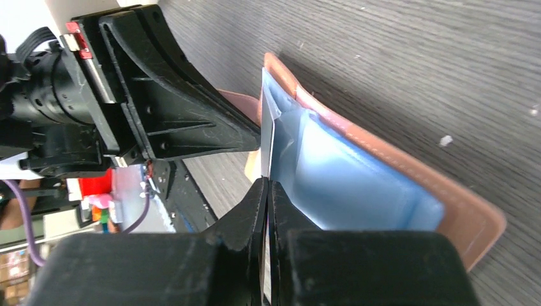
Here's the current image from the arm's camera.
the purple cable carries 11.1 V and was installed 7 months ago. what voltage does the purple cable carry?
the purple cable carries 11.1 V.
How far apart, point to point, are pixel (168,41) and pixel (419,77), in cm? Roughly is fine. Use a full sentence.
Between pixel (168,41) and pixel (419,77), the distance is 16 cm.
For this image, determine the depth of the spot seen at (270,150). I need it in cm. Roughly is fine. Use a full sentence.
The spot seen at (270,150) lies at roughly 16 cm from the camera.
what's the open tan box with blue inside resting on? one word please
table
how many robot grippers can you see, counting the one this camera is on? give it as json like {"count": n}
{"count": 2}
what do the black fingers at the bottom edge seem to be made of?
they look like they're made of plastic.
distance the spot seen at (270,150) and the spot seen at (357,185)
I need it in cm. Roughly is fine. Use a full sentence.
The spot seen at (270,150) and the spot seen at (357,185) are 6 cm apart.
At what distance from the camera does the spot seen at (357,185) appear, in cm? Roughly is fine. Use a full sentence.
The spot seen at (357,185) has a depth from the camera of 12 cm.
